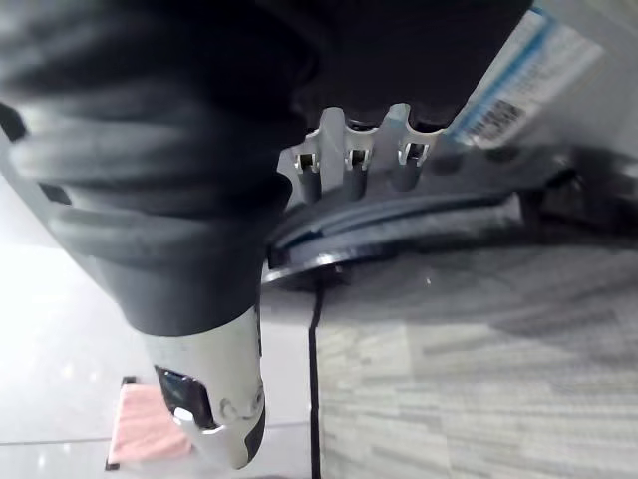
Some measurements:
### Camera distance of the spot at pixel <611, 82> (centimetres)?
Roughly 13.5 centimetres

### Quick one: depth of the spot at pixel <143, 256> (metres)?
Roughly 0.060 metres

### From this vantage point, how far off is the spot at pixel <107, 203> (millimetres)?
Roughly 56 millimetres

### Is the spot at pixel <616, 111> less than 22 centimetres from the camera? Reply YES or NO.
YES

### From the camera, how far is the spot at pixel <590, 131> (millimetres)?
Roughly 159 millimetres

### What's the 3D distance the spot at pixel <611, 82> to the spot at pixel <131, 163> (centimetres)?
Roughly 20.0 centimetres

